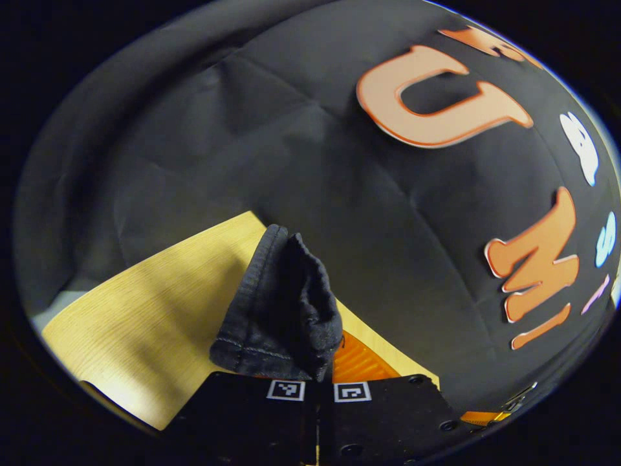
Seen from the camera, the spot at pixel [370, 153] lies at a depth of 40 cm.
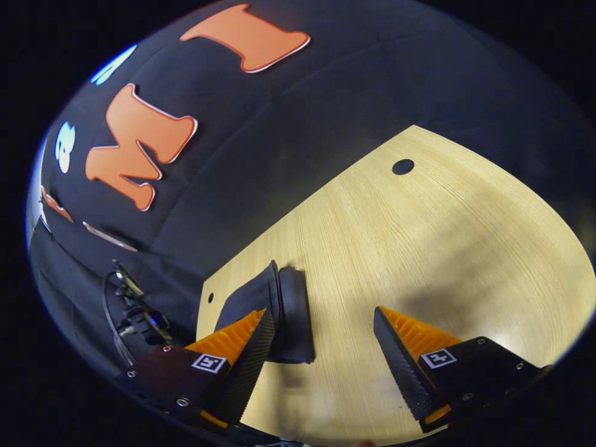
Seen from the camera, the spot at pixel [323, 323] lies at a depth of 30 cm.
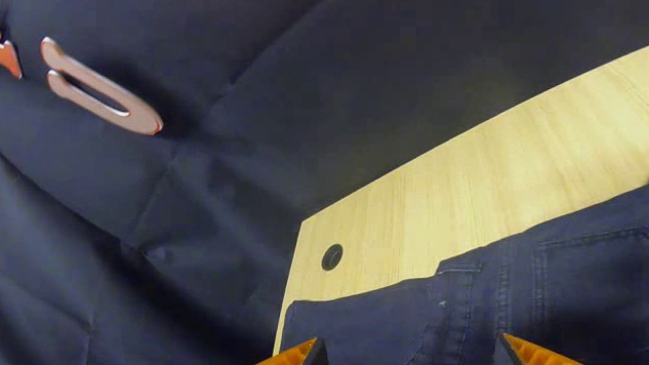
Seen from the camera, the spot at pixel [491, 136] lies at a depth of 43 cm.
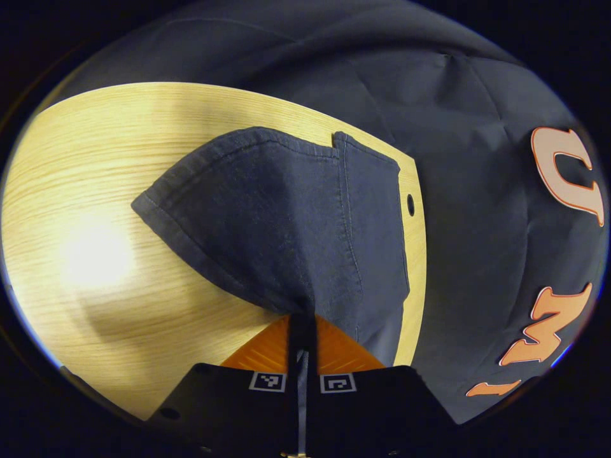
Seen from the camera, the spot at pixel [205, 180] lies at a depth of 12 cm.
